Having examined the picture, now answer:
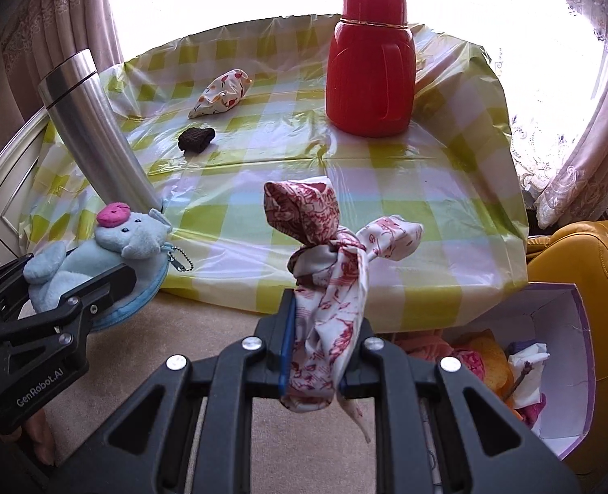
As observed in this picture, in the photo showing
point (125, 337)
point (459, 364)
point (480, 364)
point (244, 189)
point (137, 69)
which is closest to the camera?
point (459, 364)

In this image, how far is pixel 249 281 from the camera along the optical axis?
188mm

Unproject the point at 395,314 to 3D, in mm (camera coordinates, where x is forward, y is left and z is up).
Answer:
(178, -70, -52)

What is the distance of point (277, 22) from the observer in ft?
1.40

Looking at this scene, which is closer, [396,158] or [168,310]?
[168,310]

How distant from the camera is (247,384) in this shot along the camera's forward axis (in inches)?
2.68

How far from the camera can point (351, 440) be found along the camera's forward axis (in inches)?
4.78

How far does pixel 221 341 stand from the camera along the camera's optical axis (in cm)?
16.7

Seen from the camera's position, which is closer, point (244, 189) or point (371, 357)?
point (371, 357)

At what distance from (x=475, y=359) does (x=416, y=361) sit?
204 mm

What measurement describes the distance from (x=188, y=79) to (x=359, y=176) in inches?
21.83

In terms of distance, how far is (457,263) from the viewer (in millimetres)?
203

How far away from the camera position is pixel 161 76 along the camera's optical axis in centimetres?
48.2

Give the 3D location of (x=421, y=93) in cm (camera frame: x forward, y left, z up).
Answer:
(31.4, -18.8, 24.6)

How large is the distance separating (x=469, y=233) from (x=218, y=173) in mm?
308

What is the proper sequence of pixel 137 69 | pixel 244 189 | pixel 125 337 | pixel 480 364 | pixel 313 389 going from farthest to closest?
1. pixel 137 69
2. pixel 244 189
3. pixel 480 364
4. pixel 125 337
5. pixel 313 389

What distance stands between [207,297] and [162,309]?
0.158 ft

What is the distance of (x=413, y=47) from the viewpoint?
0.23m

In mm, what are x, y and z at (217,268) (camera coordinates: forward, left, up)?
(203, 73, -19)

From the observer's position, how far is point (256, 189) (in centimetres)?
28.0

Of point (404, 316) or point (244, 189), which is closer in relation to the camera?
point (404, 316)

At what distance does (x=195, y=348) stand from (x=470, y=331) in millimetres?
325

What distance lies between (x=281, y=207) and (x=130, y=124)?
0.62 metres
